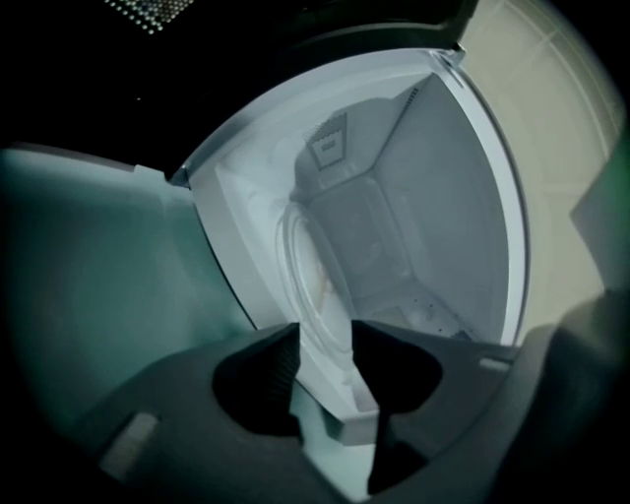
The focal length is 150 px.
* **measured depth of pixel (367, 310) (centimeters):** 31.7
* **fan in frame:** no
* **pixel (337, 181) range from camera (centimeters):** 31.3
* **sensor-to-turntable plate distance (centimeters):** 16.9
